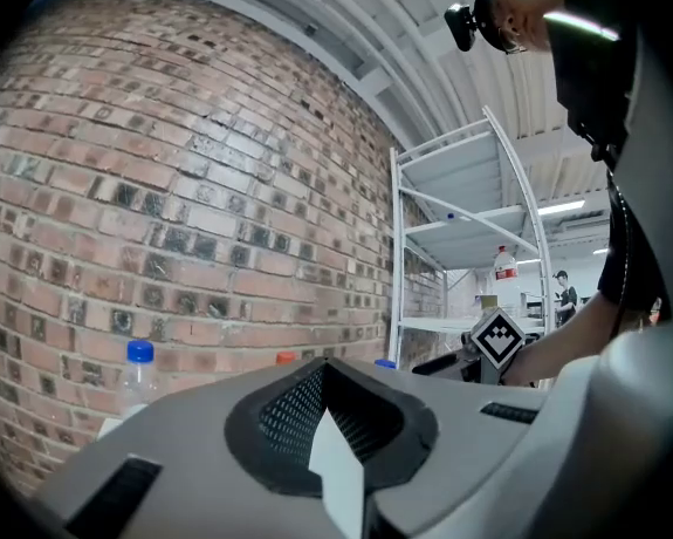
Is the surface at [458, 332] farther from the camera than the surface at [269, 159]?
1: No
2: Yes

2: Yes

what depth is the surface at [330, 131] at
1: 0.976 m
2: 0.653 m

2: 0.653 m

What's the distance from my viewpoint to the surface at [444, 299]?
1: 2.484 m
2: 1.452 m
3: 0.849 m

2: 1.452 m

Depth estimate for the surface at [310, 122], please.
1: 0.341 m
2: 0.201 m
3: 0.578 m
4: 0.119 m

3: 0.578 m

